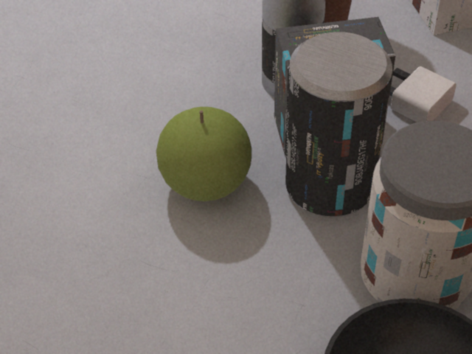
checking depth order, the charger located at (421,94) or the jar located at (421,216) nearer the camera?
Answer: The jar.
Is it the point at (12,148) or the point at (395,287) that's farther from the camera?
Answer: The point at (12,148).
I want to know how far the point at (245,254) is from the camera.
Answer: 609 millimetres.
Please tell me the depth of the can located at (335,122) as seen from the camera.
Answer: 554 millimetres.
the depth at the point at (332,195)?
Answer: 607 millimetres.
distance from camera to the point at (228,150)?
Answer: 601 millimetres.
